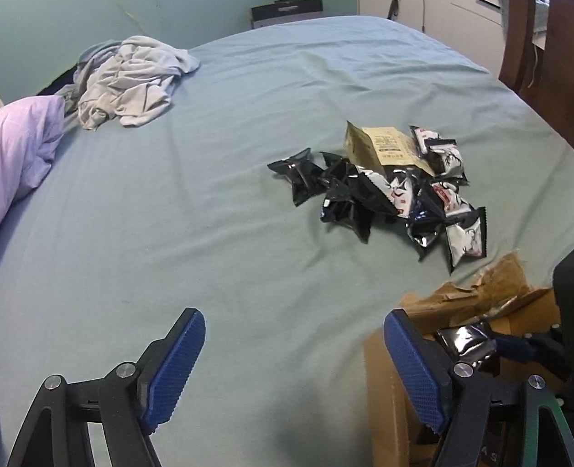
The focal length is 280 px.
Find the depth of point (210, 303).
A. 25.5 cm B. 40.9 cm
A. 25.5 cm
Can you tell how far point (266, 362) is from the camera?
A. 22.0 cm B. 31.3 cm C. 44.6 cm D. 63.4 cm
A. 22.0 cm
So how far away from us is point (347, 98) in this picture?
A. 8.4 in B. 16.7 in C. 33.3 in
B. 16.7 in
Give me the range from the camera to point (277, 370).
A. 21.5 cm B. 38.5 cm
A. 21.5 cm
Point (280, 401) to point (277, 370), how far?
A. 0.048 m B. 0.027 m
B. 0.027 m
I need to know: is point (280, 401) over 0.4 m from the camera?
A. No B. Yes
A. No
